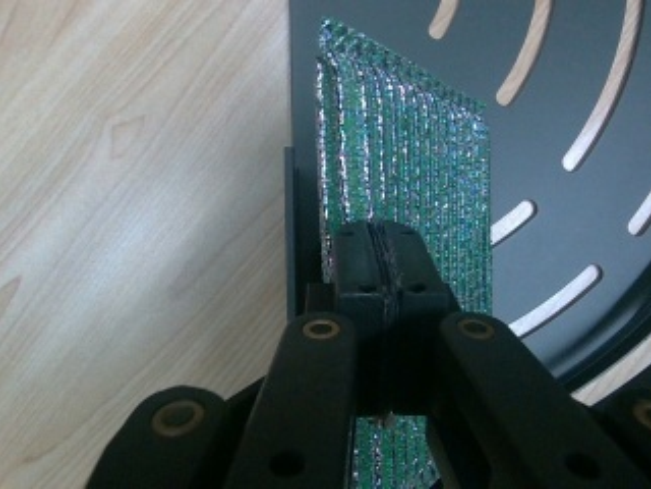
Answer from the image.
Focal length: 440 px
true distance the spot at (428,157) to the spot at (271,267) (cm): 8
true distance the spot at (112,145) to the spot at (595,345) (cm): 22
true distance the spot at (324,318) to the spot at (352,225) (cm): 4
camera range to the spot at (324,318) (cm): 8
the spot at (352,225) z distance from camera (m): 0.12
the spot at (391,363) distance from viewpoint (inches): 3
